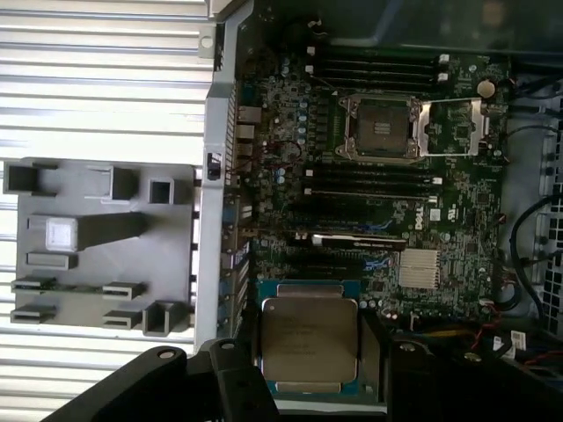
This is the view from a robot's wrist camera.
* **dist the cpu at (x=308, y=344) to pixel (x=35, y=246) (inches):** 16.4
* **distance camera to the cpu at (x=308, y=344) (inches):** 6.1
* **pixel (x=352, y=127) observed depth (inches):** 15.6
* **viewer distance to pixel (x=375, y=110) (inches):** 15.5
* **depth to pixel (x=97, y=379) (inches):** 17.5
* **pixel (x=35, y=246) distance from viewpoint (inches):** 16.8
